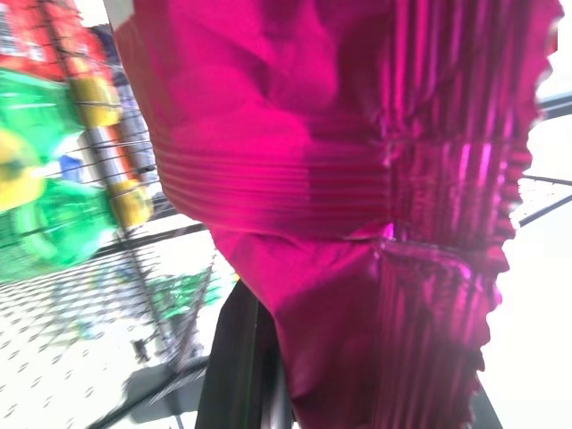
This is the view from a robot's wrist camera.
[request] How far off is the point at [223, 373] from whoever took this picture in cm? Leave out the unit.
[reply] 6.3
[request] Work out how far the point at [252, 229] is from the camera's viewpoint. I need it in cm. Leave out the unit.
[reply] 6.7
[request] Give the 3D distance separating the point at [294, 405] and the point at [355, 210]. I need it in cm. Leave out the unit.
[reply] 4.0
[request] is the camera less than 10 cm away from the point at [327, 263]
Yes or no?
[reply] yes
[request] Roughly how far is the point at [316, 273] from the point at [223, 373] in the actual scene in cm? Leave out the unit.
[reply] 2.4
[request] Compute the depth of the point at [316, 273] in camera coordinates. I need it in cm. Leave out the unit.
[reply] 6.4
